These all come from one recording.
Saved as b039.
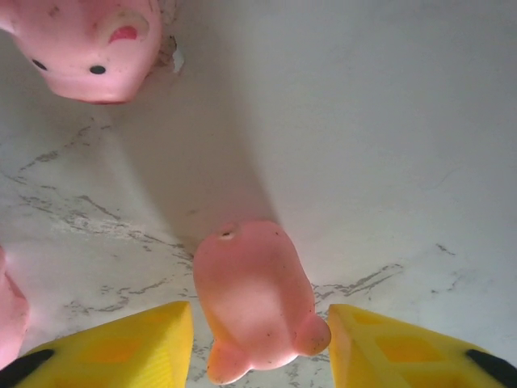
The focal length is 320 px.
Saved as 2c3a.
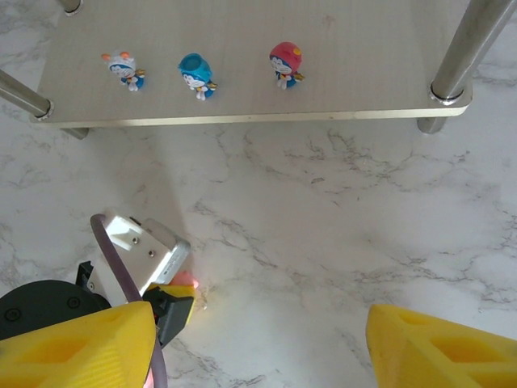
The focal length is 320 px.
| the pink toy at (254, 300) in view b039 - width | 0.03 m |
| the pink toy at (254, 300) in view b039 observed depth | 0.08 m |
